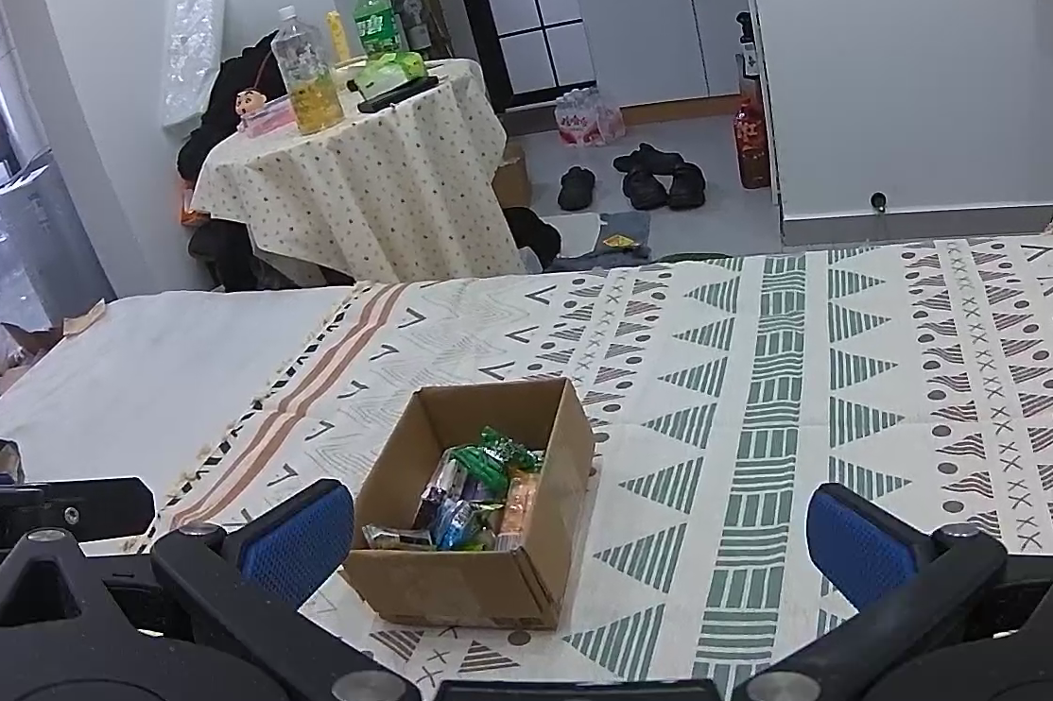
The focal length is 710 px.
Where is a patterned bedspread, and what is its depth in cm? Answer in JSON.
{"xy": [1002, 386], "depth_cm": 58.5}
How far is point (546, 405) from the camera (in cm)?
62.0
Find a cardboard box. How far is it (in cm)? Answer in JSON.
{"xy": [519, 587], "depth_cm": 45.7}
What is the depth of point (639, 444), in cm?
66.0
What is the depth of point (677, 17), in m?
2.743
